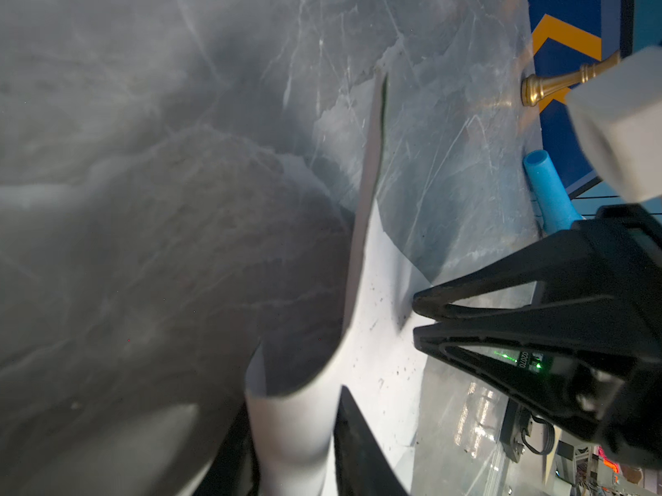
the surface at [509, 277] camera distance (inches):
6.0
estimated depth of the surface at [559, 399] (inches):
5.6
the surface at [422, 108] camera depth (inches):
6.6
